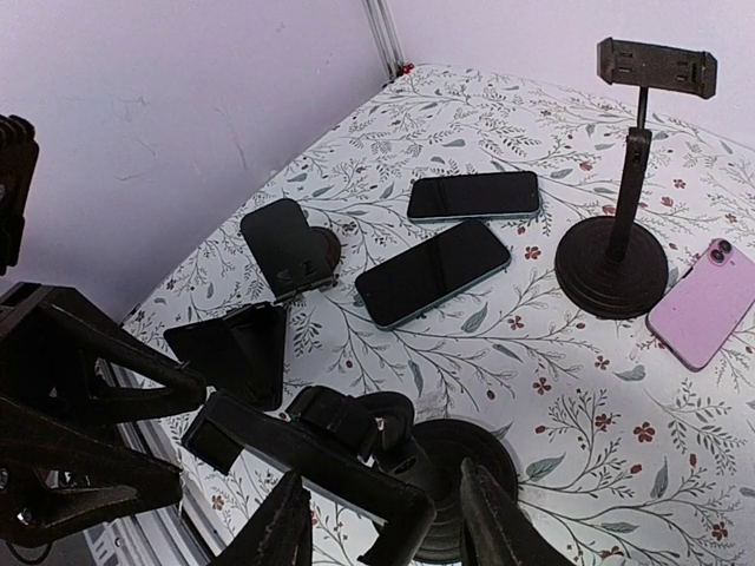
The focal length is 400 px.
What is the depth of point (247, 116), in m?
0.581
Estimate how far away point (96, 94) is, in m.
0.398
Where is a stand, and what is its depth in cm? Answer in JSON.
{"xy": [611, 265], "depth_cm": 31.7}
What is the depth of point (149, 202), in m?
0.523
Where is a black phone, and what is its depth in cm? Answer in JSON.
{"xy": [488, 195], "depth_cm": 42.0}
